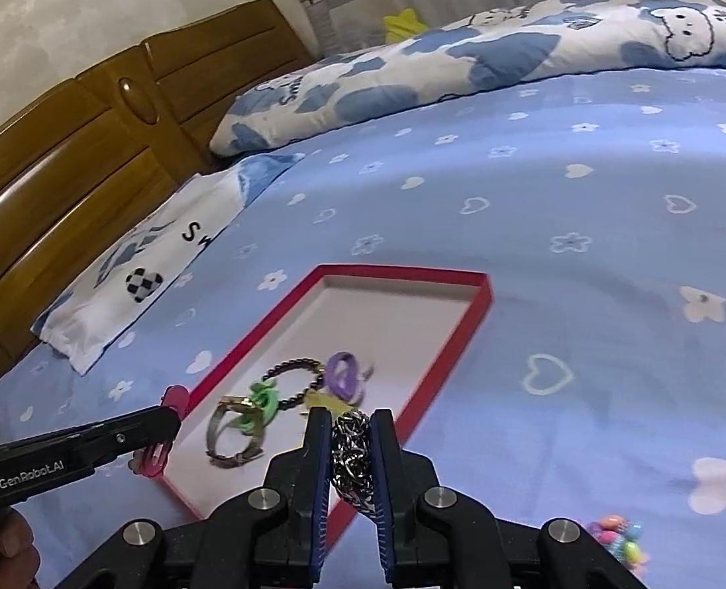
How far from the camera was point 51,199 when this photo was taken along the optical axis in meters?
0.838

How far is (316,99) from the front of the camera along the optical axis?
107.2 cm

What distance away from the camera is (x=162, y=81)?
42.88 inches

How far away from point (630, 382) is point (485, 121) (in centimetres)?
60.1

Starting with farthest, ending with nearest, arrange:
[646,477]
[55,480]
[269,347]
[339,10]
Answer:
[339,10] → [269,347] → [646,477] → [55,480]

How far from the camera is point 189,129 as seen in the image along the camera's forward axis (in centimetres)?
116.7

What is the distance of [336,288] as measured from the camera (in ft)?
1.527

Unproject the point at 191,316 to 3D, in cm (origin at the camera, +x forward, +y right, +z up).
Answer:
(56.7, -25.4, -3.1)

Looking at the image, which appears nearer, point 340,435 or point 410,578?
point 410,578

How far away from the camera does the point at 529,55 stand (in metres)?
0.757

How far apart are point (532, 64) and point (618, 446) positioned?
0.863m

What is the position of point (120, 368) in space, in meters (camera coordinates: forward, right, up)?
(0.531, -0.366, -0.110)

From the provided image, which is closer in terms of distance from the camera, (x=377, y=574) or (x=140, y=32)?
(x=377, y=574)

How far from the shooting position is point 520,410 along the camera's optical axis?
0.829ft

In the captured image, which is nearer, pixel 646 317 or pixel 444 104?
pixel 646 317

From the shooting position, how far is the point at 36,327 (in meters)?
0.777

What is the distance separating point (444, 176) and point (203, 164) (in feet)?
3.070

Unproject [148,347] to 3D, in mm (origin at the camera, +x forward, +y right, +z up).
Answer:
(545, -319, -77)

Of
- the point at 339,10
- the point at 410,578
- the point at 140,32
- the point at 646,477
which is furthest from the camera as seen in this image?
the point at 339,10

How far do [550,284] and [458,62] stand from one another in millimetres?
759

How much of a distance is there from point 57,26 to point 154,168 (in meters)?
0.663

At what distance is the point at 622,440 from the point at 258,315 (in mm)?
412

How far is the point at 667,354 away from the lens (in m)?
0.226
